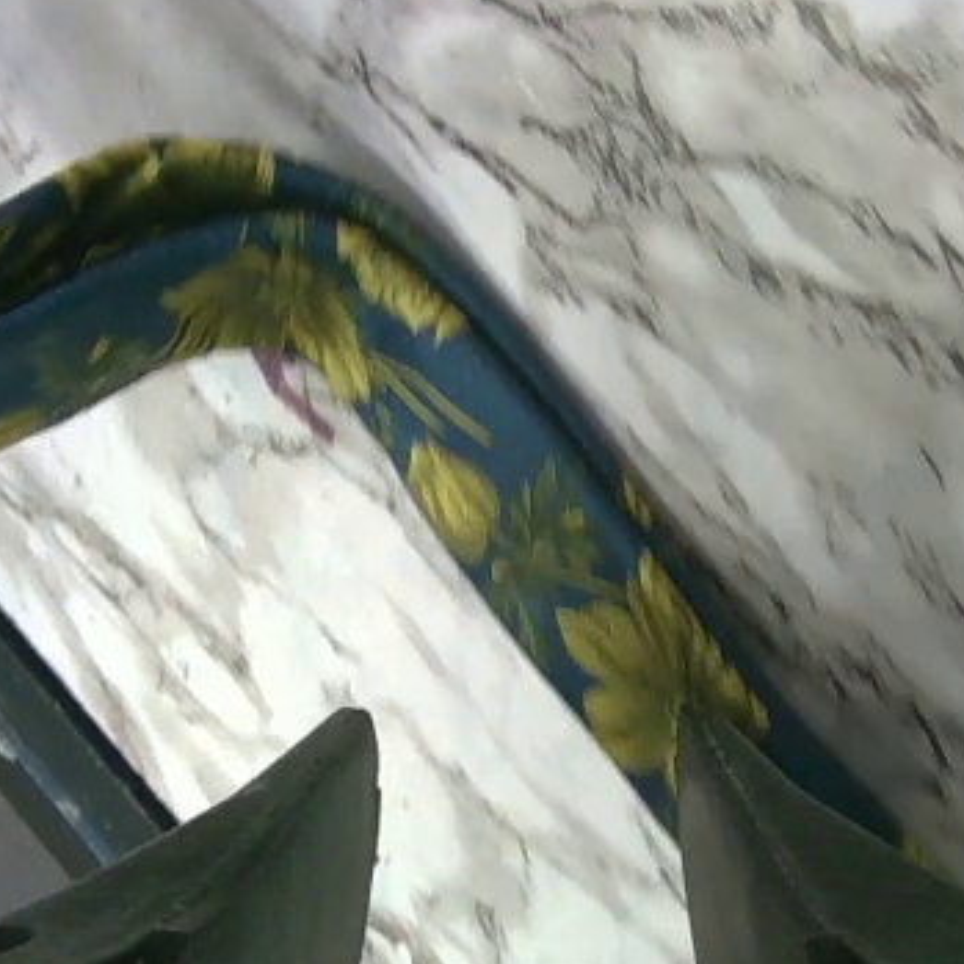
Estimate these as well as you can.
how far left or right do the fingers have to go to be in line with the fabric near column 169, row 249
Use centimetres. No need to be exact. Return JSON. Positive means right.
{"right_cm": -5}
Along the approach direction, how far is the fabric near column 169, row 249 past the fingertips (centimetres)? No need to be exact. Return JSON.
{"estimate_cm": 5}
